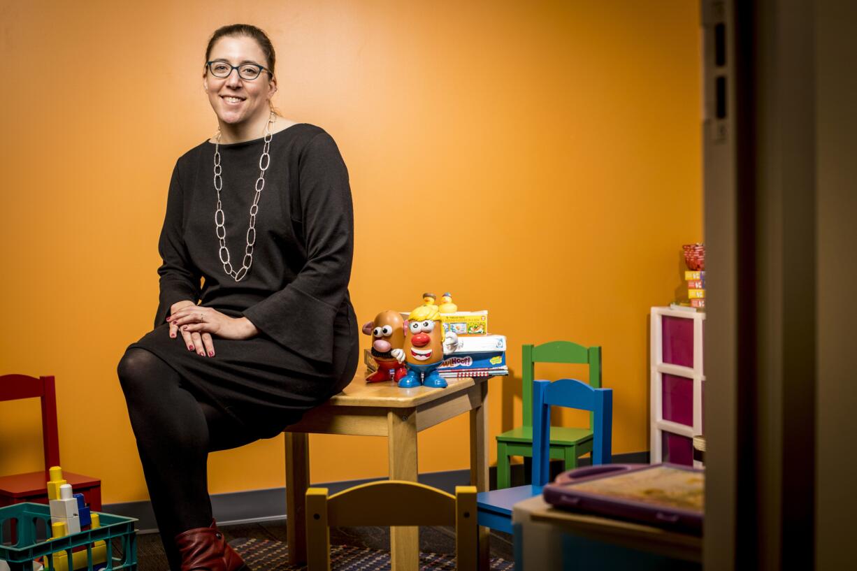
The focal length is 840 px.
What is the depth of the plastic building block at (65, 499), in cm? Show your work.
Edges: (64, 483), (64, 518)
Actual span ≈ 7.7 cm
Span in the image = 518 − 483 = 35 px
Depth = focal length × actual span ÷ span in the image = 840 × 7.7 ÷ 35 = 184.8 cm
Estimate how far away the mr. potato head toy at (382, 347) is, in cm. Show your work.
Edges: (383, 311), (385, 381)
Actual span ≈ 19.7 cm
Span in the image = √((385 − 383)² + (381 − 311)²) = 70 px
Depth = focal length × actual span ÷ span in the image = 840 × 19.7 ÷ 70 = 236.4 cm
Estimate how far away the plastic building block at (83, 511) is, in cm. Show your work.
Edges: (80, 493), (87, 529)
Actual span ≈ 8.6 cm
Span in the image = √((87 − 80)² + (529 − 493)²) = 37 px
Depth = focal length × actual span ÷ span in the image = 840 × 8.6 ÷ 37 = 195.2 cm
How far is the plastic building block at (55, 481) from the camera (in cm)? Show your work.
Edges: (56, 466), (56, 499)
Actual span ≈ 7.8 cm
Span in the image = 499 − 466 = 33 px
Depth = focal length × actual span ÷ span in the image = 840 × 7.8 ÷ 33 = 198.5 cm
